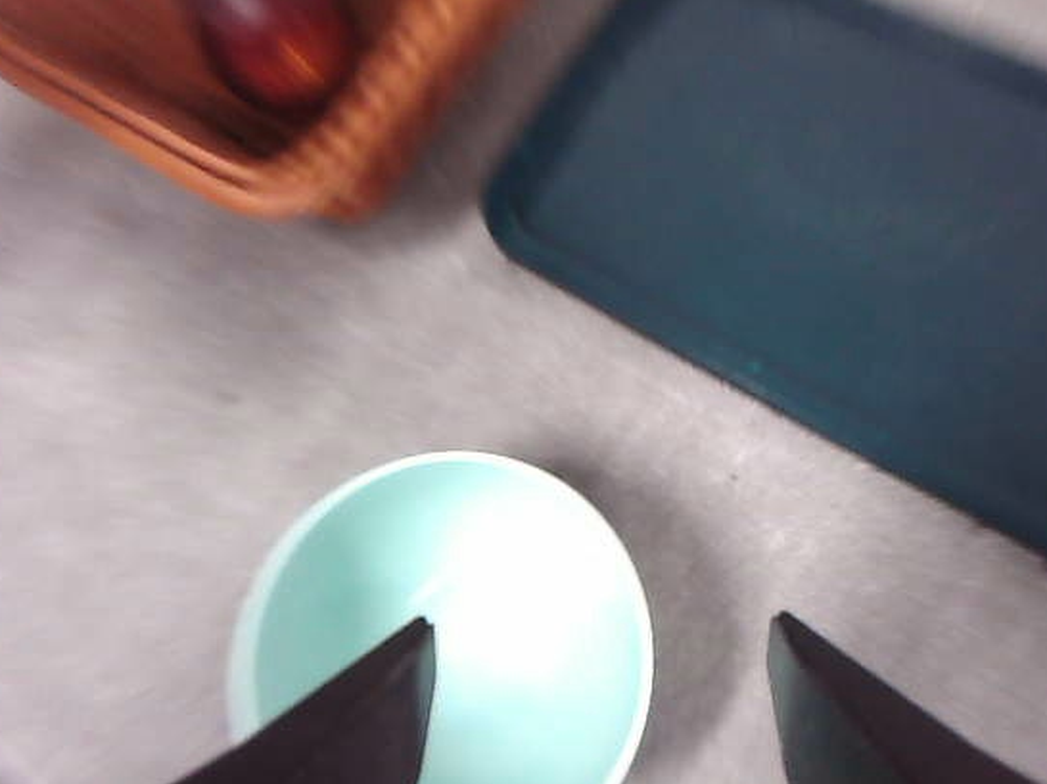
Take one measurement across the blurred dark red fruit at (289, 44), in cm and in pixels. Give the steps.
Actual size ≈ 5.1 cm
Edges: (211, 44), (355, 44)
Apparent size = 355 - 211 = 144 px
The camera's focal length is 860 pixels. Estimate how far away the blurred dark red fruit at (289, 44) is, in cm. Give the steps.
Depth = focal length * actual size / apparent size = 860 * 5.1 / 144 = 30.5 cm
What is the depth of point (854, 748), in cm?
8.9
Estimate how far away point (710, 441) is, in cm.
30.5
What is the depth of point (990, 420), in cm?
28.7
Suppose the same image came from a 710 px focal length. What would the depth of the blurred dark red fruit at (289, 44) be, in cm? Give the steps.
Depth = focal length * actual size / apparent size = 710 * 5.1 / 144 = 25.1 cm
